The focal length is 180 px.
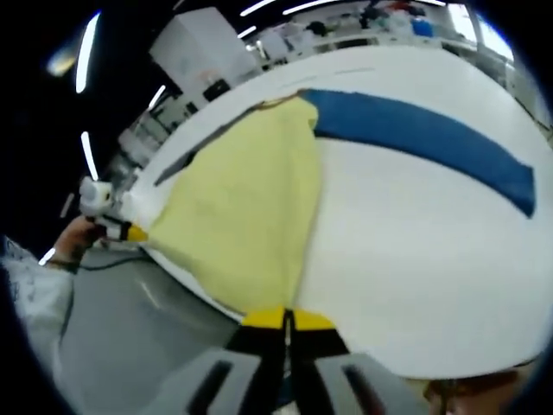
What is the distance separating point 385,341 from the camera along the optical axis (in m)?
0.082

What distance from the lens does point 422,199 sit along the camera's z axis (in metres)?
0.114

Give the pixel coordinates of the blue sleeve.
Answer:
[432,134]

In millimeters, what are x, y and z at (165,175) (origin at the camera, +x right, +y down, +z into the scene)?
(-412, -166, 513)

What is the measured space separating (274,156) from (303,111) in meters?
0.115

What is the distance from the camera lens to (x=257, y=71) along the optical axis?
203.0cm

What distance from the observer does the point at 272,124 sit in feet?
0.933

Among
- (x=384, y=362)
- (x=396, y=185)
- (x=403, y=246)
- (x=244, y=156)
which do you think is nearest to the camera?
(x=384, y=362)

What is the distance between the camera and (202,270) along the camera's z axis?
0.168m

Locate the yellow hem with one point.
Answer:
(251, 216)

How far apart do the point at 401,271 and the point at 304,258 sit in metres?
0.072

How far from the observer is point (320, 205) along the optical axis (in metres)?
0.159

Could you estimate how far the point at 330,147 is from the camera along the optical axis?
194 mm

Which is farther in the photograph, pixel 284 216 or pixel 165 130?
pixel 165 130

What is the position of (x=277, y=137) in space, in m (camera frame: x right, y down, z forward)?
(-0.010, -0.127, 0.247)

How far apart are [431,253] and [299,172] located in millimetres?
137

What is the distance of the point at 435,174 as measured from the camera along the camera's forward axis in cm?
11.6

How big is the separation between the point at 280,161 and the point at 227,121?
38.3 centimetres

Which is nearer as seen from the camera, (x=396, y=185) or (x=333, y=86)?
(x=396, y=185)
